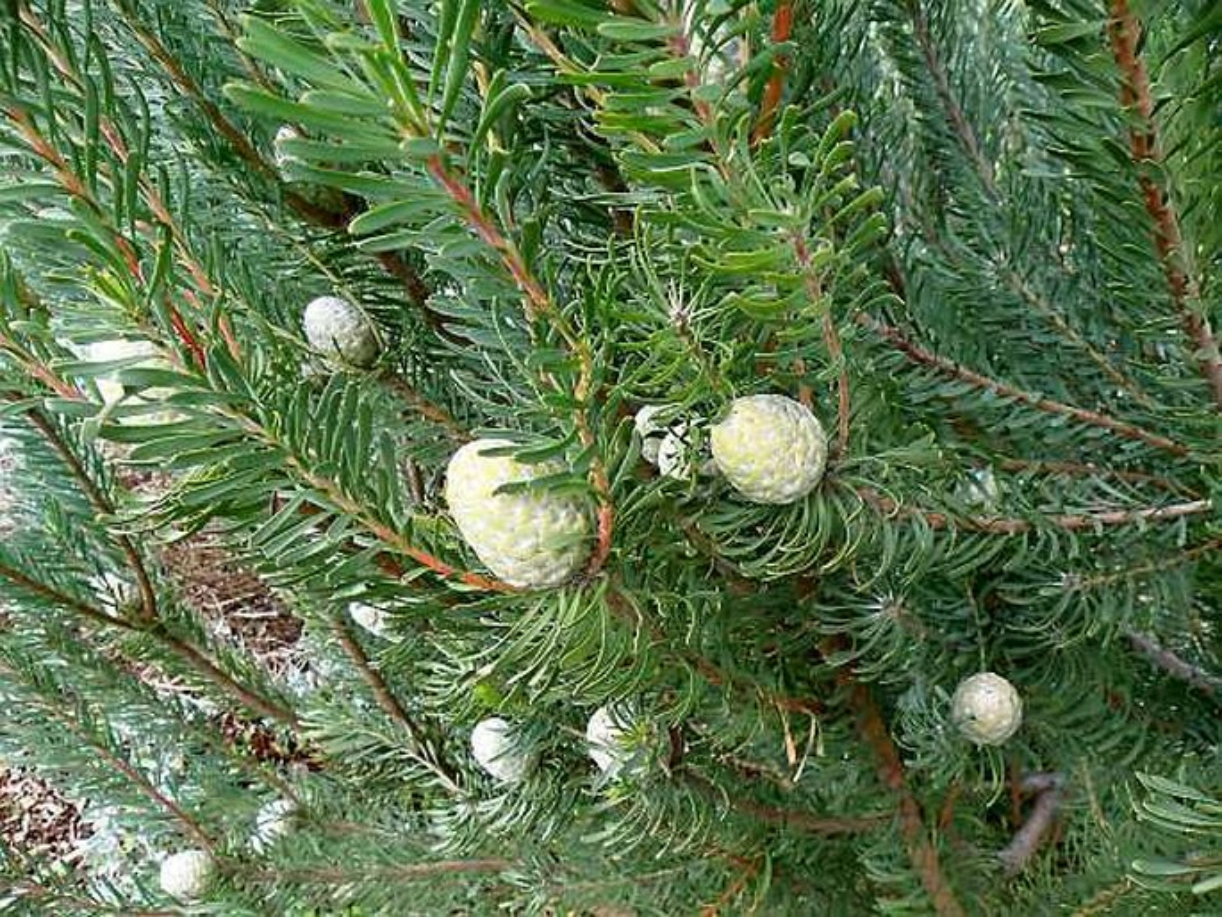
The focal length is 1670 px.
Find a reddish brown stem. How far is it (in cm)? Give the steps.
Pixel: (566, 334)
Edges: (437, 156), (609, 555)
Apparent size = √((609 - 437)² + (555 - 156)²) = 434 px
True size ≈ 10.5 cm
Depth = focal length × true size / apparent size = 1670 × 10.5 / 434 = 40.4 cm
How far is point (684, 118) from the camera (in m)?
0.39
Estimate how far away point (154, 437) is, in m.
0.42
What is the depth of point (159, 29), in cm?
54.8
